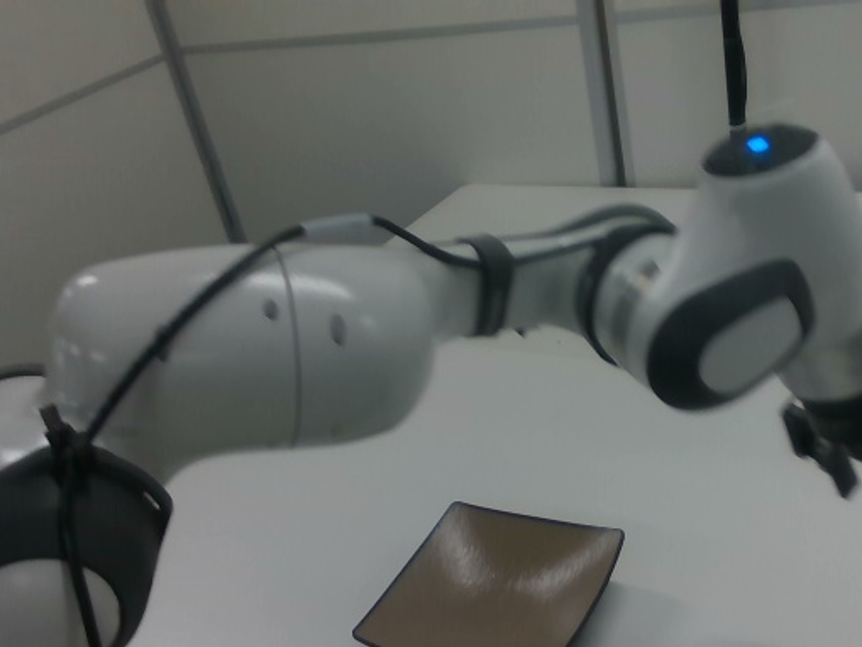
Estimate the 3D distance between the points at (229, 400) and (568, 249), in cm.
27.5
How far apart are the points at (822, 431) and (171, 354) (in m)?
0.456
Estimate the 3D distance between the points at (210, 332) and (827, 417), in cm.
42.9
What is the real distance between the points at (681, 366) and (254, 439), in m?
0.249
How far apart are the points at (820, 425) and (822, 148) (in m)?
0.212
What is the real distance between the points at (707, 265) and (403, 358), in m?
0.193
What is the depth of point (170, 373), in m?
0.485
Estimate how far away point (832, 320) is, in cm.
65.0
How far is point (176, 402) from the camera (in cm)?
49.1
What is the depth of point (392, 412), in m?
0.543
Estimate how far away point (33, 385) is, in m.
0.552
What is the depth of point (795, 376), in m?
0.693
